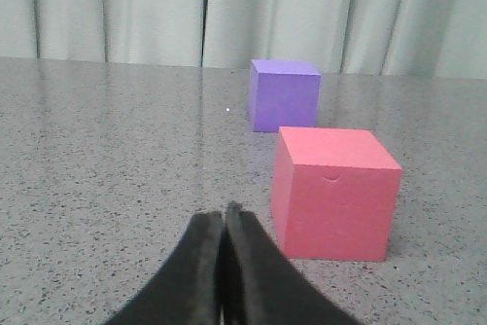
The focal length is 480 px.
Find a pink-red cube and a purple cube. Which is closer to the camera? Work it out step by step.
Pink-red cube: pixel (336, 178), depth: about 25.8 cm
Purple cube: pixel (283, 86), depth: about 45.4 cm
Comparison: 25.8 < 45.4
Closer to the camera: pink-red cube
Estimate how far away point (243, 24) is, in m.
0.709
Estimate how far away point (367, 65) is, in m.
0.728
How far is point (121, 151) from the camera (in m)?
0.408
